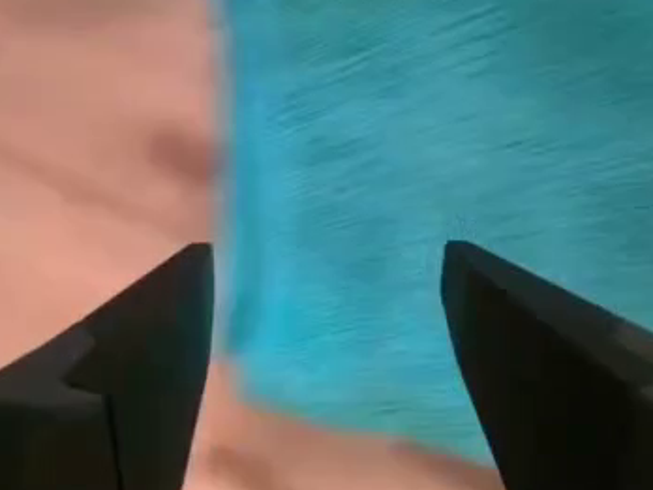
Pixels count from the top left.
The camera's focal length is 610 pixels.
<question>relative position of the teal towel at (518, 89) wrt fingertips in gripper coords
Report lengths in meters. Digits only. Count right and up and forward as positive.</question>
<answer>(0.057, 0.016, 0.071)</answer>
